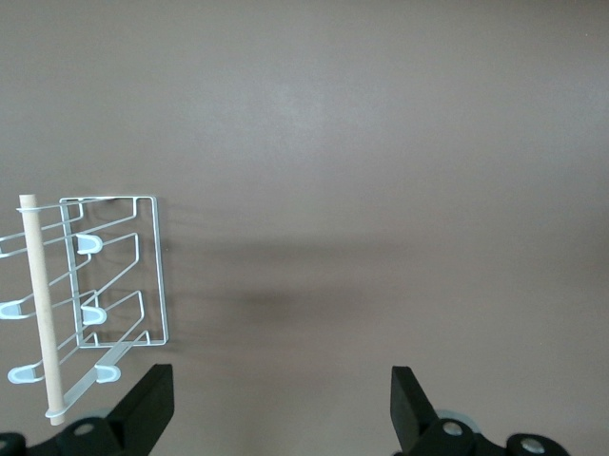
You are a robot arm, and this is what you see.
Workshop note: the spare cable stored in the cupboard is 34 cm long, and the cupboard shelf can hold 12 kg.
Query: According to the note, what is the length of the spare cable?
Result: The spare cable is 34 cm long.
Query: How far does the camera sit from the rack at <91, 294>? Use a full sentence.
Result: From the lens, the rack at <91, 294> is about 20.6 inches away.
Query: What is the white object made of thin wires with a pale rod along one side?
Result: It appears to be a wire rack.
Query: Judging from the image, how far is pixel <532, 114> from the rack at <91, 294>? Use a full sentence.
Result: The real-world distance between pixel <532, 114> and the rack at <91, 294> is approximately 26.1 inches.
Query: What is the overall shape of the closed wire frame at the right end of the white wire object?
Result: Roughly rectangular
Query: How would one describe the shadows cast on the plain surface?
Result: Soft and blurred
